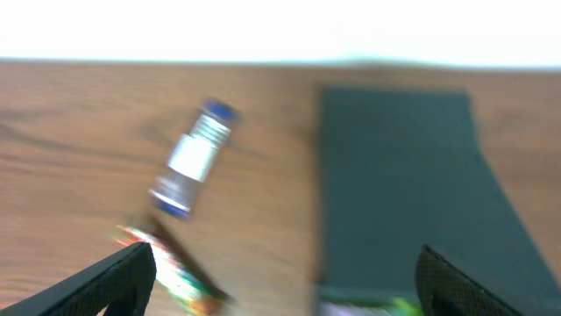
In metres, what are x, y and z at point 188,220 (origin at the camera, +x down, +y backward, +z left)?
(0.071, -0.324, 0.109)

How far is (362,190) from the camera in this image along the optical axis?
0.980ft

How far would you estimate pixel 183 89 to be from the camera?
37.4cm

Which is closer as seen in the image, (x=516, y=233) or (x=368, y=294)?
(x=368, y=294)

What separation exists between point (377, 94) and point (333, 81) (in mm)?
59

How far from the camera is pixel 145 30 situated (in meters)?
0.380

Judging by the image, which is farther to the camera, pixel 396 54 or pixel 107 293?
pixel 396 54

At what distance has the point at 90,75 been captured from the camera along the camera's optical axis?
38.2 centimetres

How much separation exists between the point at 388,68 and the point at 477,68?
12.0 centimetres

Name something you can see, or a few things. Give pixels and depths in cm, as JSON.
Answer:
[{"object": "flap lid", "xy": [403, 193], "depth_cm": 29.6}, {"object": "bright wrapper", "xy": [171, 276], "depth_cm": 30.7}, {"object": "small blue-capped tube", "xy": [194, 162], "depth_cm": 33.6}]

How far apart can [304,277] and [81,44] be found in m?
0.427

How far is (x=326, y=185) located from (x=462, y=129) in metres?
0.198

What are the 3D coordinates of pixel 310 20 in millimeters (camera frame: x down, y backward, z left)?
(-180, -371, -36)

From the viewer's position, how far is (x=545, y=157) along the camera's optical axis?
0.344 m

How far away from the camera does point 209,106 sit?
35.9 cm

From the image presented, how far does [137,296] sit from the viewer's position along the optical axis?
0.086 meters

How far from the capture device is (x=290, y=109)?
0.365 m

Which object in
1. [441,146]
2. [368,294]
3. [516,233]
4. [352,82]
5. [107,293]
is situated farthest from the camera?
[352,82]
